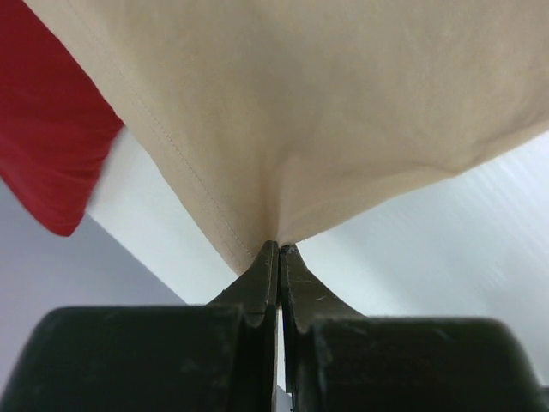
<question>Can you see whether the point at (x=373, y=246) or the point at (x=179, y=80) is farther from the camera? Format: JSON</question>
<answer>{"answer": "point at (x=373, y=246)"}</answer>
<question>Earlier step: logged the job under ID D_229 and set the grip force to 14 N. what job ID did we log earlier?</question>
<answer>D_229</answer>
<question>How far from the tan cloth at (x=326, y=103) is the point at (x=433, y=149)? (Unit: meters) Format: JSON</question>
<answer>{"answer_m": 0.057}</answer>
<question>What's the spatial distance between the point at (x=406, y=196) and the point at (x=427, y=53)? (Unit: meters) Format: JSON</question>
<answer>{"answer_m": 0.070}</answer>
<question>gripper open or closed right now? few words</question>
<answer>closed, fingertips together</answer>
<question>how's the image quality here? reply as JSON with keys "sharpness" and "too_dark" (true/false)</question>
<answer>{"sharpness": "soft, a bit blurry", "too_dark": false}</answer>
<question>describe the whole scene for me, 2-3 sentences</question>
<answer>A black two-finger gripper is closed at the edge of a tan cloth with a stitched border. The cloth lies over a white surface, with a grey area at the lower left. Something red and fabric-like sits at the upper left.</answer>
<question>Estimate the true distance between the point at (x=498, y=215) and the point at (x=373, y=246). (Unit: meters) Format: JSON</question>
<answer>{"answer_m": 0.069}</answer>
